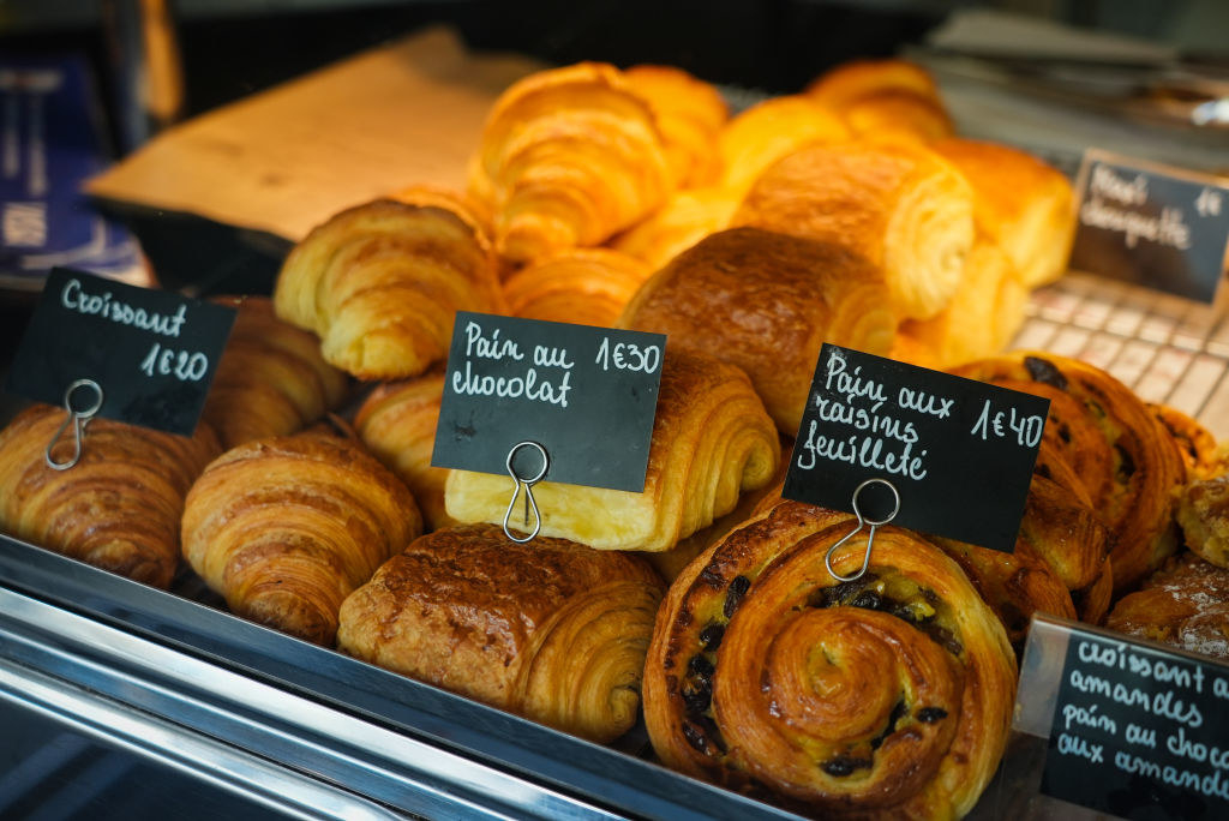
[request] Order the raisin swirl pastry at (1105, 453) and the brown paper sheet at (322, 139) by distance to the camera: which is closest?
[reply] The raisin swirl pastry is nearer.
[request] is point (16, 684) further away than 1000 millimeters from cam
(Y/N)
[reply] N
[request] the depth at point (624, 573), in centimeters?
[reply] Looks like 59.6 centimeters.
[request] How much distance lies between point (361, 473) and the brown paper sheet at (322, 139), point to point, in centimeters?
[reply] Somewhere around 43.3 centimeters.
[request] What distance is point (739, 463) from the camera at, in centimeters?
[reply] 60.4 centimeters from the camera.
